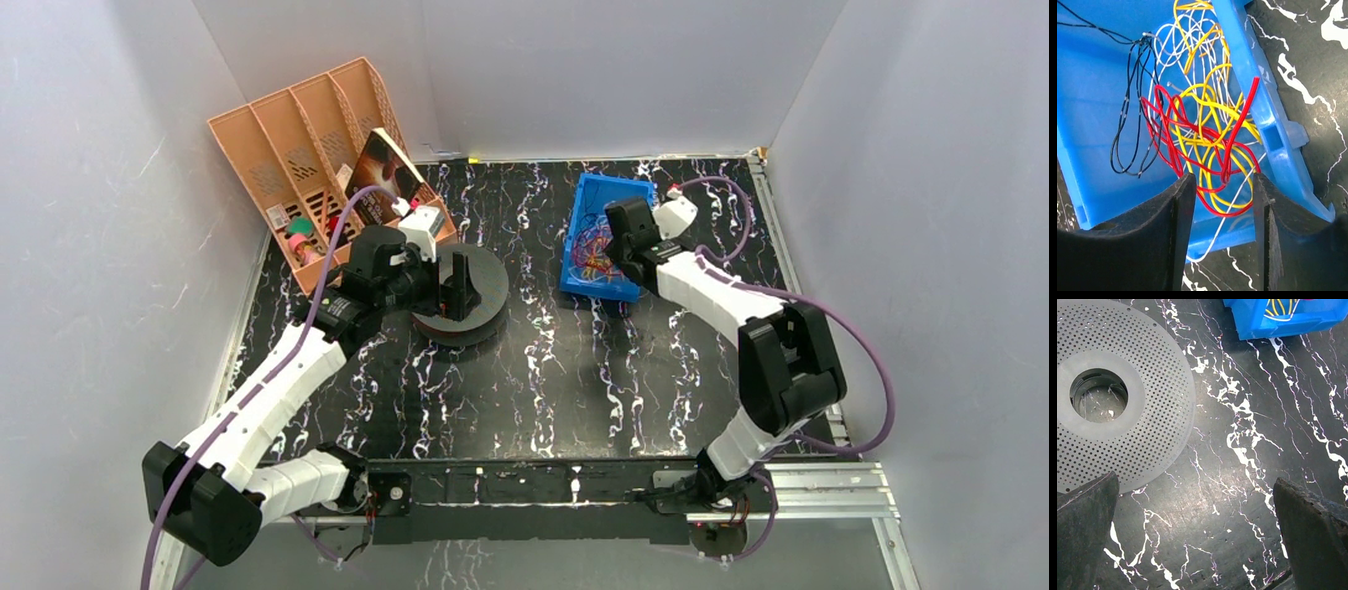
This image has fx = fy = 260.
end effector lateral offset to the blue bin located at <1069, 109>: left 0.113 metres
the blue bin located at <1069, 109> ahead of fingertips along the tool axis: 0.063 metres
